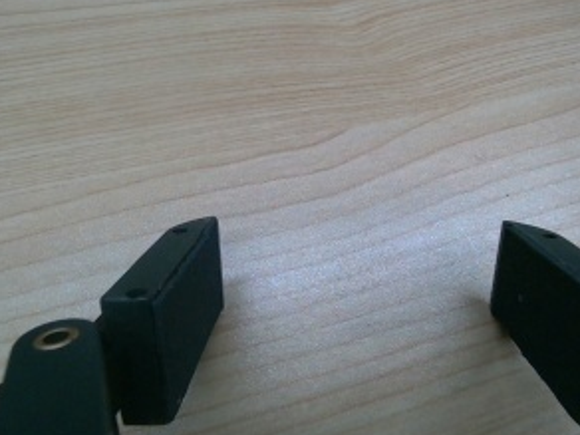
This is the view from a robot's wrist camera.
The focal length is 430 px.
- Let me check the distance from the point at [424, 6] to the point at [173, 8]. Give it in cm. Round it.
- 10 centimeters.
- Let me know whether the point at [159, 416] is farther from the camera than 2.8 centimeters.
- Yes.
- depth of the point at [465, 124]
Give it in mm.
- 137 millimeters.
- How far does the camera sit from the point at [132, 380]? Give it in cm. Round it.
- 7 centimeters.
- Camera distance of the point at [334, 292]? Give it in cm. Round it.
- 11 centimeters.
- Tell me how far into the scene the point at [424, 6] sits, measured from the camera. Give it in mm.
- 165 millimeters.
